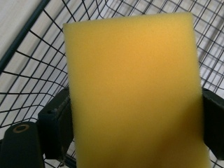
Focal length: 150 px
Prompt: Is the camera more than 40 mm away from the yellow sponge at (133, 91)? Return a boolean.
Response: True

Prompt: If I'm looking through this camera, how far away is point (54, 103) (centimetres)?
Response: About 7.4 cm.

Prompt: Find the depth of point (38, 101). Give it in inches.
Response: About 5.9 in.

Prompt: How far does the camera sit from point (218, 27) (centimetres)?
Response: About 15.3 cm.

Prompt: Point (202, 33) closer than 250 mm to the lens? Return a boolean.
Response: True

